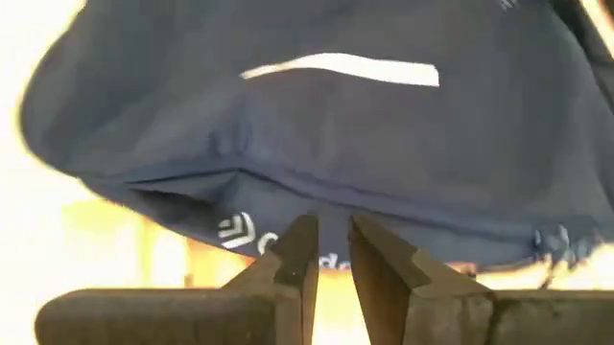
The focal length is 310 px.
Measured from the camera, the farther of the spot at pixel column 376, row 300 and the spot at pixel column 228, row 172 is the spot at pixel column 228, row 172.
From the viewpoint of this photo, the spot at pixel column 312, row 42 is 10.0 in away.
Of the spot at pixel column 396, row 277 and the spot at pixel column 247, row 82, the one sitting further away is the spot at pixel column 247, row 82.
